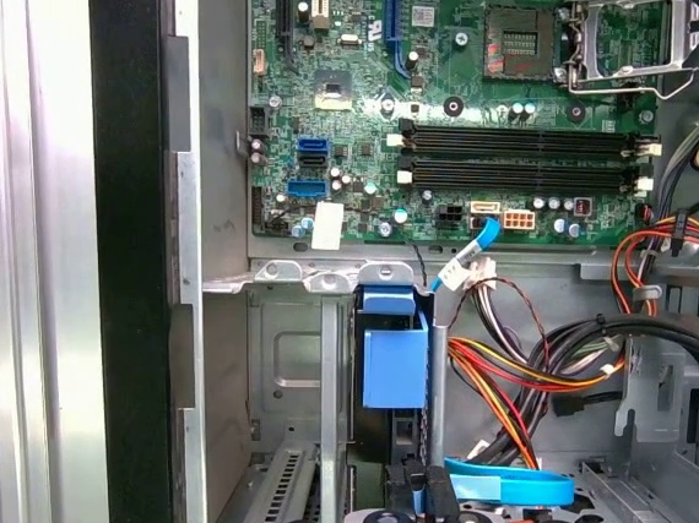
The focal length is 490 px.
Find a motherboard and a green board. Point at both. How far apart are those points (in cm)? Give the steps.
Motherboard: at (423, 115), depth ~ 29.1 cm
Green board: at (450, 70), depth ~ 28.9 cm
Gap across the image ~ 3.1 cm
Depth gap = 29.1 - 28.9 = 0.2 cm
Total distance = sqrt(gap across the image**2 + depth gap**2) = sqrt(3.1**2 + 0.2**2) = 3.1 cm
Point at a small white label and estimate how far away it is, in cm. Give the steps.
Pixel: (328, 223)
Edges: (325, 249), (329, 202)
Size in pixels = sqrt((329 - 325)**2 + (249 - 202)**2) = 47 px
Physical size ~ 2.4 cm
Depth = focal length * physical size / size in pixels = 490 * 2.4 / 47 = 25.0 cm
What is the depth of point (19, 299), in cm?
30.5
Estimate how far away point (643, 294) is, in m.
0.28
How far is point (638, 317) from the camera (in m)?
0.26
